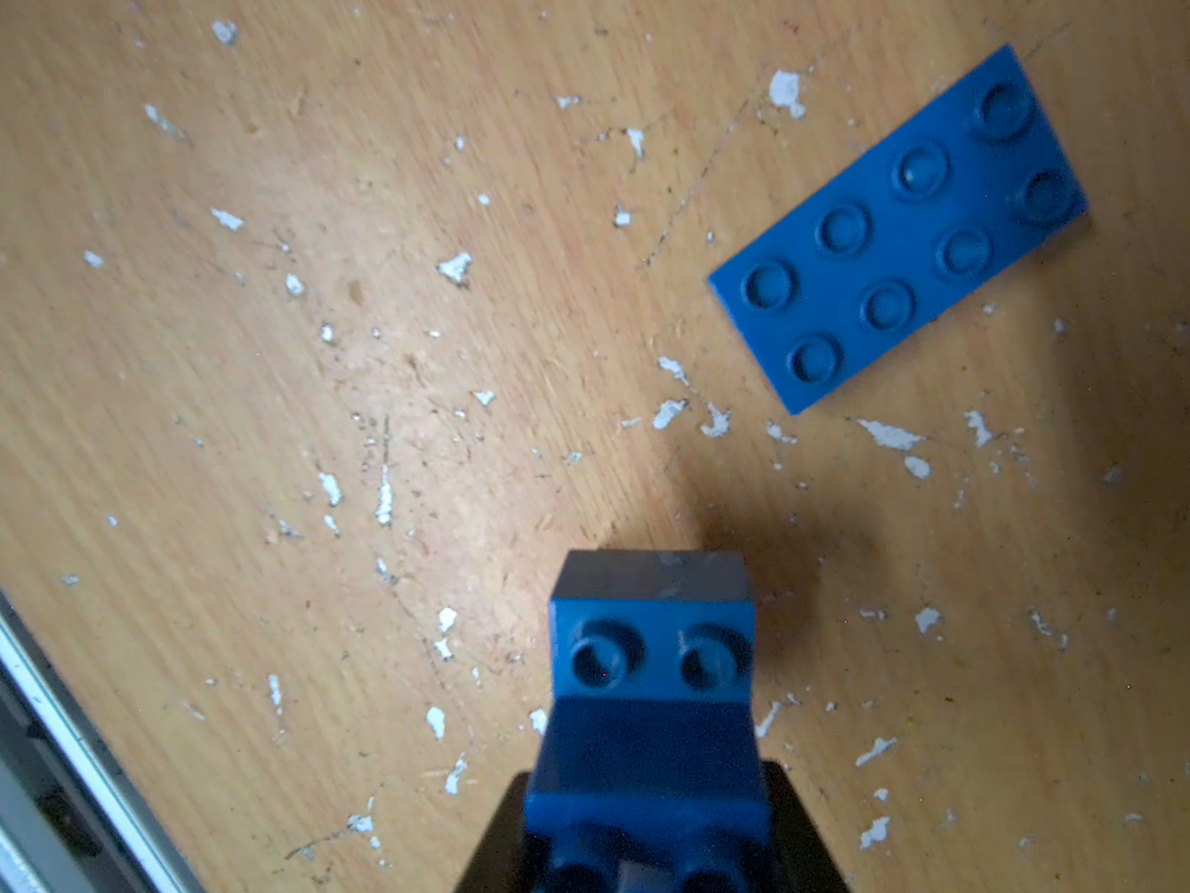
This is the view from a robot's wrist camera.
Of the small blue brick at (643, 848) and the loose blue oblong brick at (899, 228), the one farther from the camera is the loose blue oblong brick.
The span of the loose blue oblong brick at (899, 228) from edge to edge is 0.03 metres.
